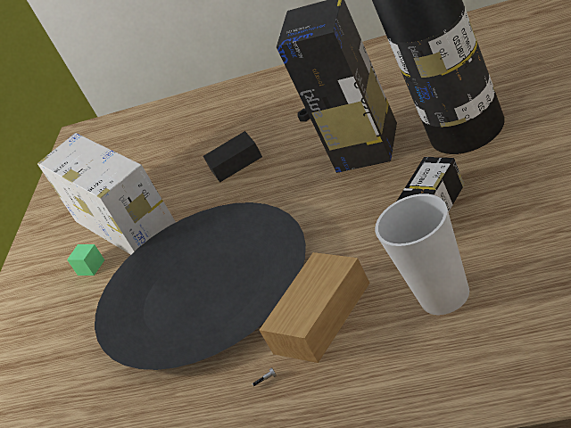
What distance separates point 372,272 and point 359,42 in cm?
27.5

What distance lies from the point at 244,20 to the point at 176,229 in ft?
1.497

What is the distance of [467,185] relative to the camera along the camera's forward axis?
1317 mm

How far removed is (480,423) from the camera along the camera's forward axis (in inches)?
41.86

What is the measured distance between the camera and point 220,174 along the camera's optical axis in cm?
150.7

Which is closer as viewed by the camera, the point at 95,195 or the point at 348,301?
the point at 348,301

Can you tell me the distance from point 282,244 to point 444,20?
11.78 inches

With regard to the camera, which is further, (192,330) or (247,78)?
(247,78)

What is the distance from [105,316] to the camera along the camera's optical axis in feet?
4.493

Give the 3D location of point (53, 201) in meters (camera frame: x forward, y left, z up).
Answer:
(1.638, 0.310, 0.017)

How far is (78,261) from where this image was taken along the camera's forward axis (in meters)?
1.460

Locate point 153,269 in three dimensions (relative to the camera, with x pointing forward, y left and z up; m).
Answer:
(1.414, 0.152, -0.064)

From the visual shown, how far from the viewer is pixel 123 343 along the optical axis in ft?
4.342

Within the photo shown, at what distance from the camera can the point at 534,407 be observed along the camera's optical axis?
1052mm

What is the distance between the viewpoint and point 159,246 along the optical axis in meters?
1.435

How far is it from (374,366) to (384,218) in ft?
0.467

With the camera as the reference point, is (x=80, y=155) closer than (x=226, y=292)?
No
